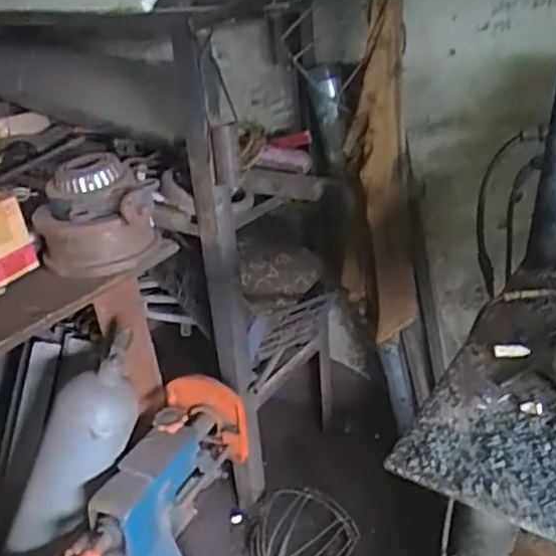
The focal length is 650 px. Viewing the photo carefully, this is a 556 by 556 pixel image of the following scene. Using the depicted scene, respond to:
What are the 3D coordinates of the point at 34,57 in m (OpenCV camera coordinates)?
(-0.610, -0.553, 1.644)

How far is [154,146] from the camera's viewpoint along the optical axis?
1.581 meters

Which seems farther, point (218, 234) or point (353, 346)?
point (353, 346)

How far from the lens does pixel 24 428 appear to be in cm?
152.9

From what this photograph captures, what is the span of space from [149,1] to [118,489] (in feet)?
2.871

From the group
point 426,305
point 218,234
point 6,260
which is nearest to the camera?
point 6,260

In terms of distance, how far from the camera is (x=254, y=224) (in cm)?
161.9

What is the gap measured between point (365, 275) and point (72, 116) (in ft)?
3.107

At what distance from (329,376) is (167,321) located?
19.12 inches

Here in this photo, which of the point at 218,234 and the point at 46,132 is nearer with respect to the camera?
the point at 218,234

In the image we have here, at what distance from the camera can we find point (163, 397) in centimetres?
143.6

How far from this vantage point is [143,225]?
47.20 inches

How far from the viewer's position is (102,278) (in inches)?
47.83

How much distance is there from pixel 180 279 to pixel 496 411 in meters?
1.088

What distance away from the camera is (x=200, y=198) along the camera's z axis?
126.7 centimetres

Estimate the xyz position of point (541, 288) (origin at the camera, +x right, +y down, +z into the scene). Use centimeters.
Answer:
(32.1, 1.2, 78.1)

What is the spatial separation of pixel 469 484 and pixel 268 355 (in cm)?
105.0

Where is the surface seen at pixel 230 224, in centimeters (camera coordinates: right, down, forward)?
(-9.4, -10.6, 129.6)

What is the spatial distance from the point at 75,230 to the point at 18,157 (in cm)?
72.4

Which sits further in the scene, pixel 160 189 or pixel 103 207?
pixel 160 189

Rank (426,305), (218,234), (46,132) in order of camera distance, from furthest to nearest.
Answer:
1. (46,132)
2. (426,305)
3. (218,234)

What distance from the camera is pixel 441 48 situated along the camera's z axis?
1289 mm

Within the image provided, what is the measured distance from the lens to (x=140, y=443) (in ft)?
4.294
